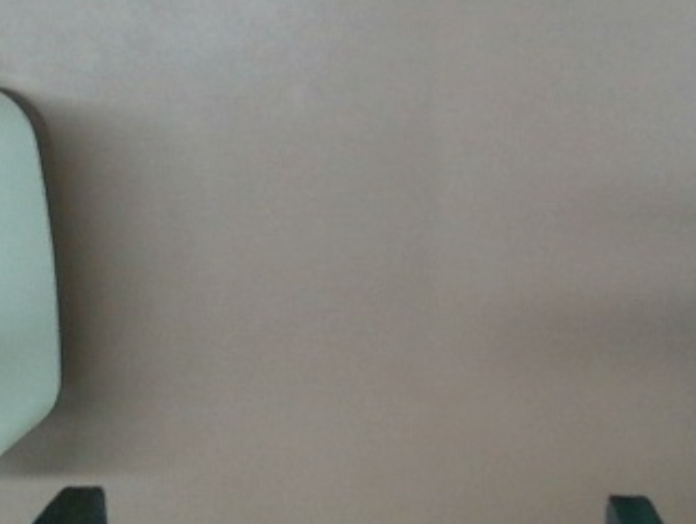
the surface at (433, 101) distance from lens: 22.6 in
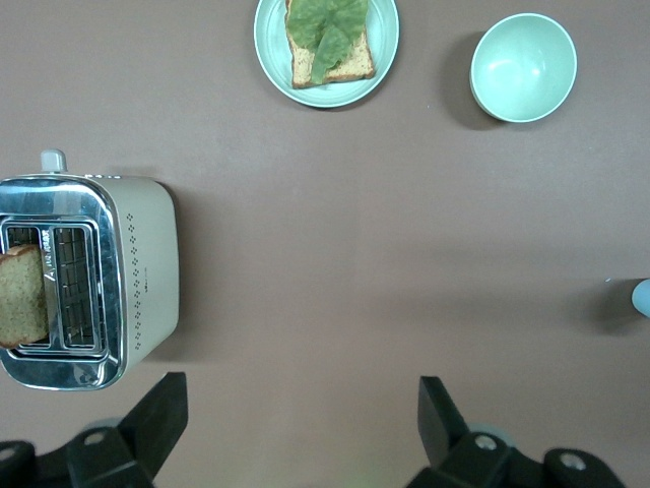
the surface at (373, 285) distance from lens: 24.0 in
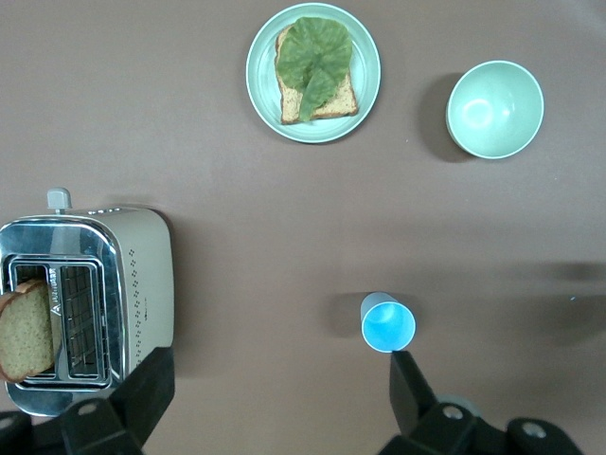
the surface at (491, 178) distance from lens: 22.8 in
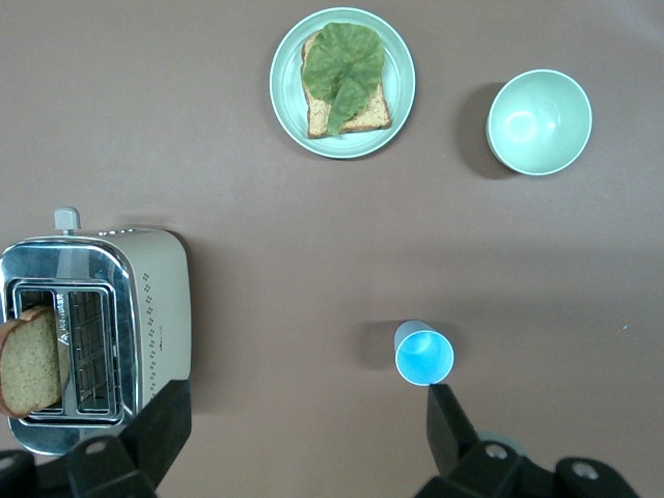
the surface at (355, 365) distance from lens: 24.4 in
